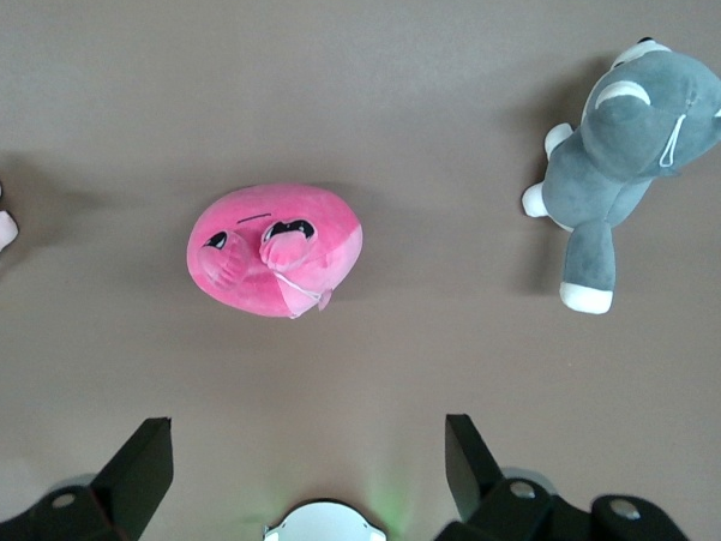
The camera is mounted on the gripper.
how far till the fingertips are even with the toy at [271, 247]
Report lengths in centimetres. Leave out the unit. 23.9
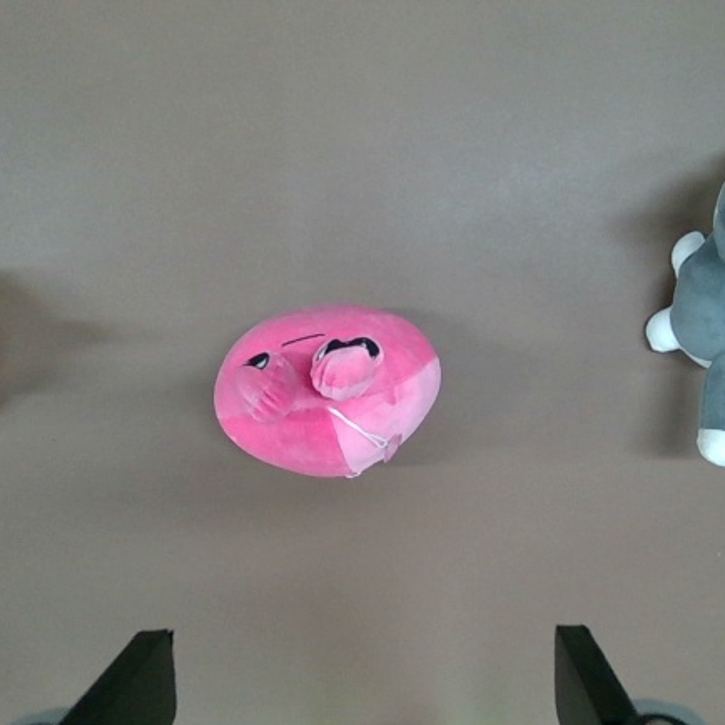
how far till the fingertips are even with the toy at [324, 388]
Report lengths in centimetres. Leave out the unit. 28.5
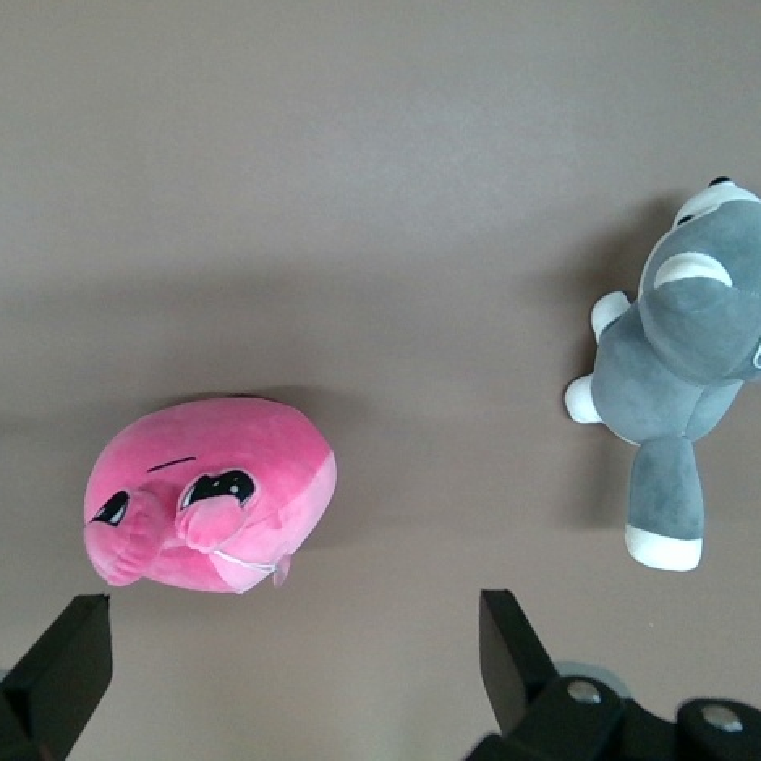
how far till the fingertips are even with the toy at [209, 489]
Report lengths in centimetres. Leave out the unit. 21.1
